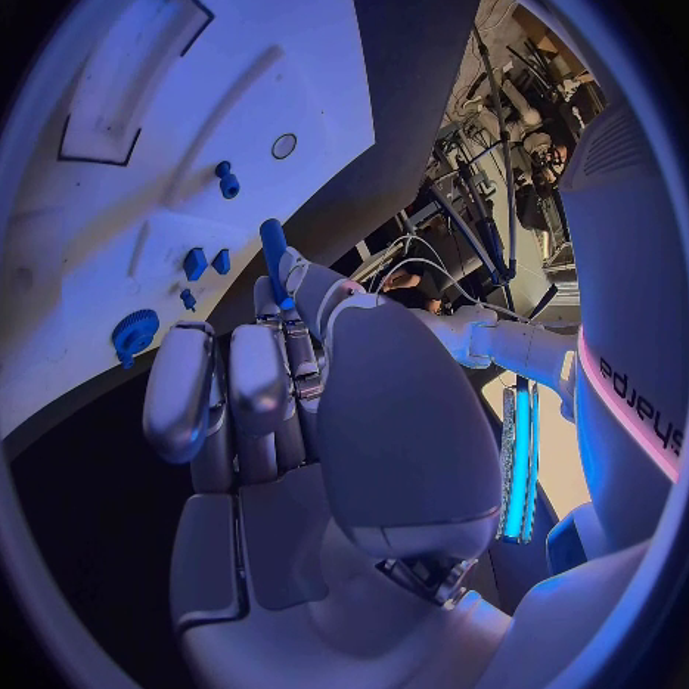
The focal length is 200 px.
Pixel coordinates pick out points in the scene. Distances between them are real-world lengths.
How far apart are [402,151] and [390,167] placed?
34mm

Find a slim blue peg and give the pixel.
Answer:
(273, 253)

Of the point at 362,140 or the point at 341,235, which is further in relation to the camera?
the point at 341,235

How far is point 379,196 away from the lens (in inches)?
14.84

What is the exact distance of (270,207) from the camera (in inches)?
7.43

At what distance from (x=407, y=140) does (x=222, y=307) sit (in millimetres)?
402

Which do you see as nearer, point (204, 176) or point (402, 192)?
point (204, 176)

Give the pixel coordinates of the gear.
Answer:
[134,332]

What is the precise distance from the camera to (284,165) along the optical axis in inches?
5.80

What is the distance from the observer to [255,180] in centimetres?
14.0

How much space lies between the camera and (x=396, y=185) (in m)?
0.362

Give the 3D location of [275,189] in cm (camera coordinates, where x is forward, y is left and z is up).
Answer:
(16.8, 6.9, 12.4)

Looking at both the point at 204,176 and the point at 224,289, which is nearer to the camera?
the point at 204,176

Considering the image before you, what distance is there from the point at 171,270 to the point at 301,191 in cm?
15.8

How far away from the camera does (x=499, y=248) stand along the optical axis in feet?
1.697

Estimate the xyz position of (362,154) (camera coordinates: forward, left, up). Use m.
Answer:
(0.211, -0.024, 0.196)

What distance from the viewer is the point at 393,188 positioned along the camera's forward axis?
371mm

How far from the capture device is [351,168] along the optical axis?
0.230 m

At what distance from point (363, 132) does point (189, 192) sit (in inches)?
7.09
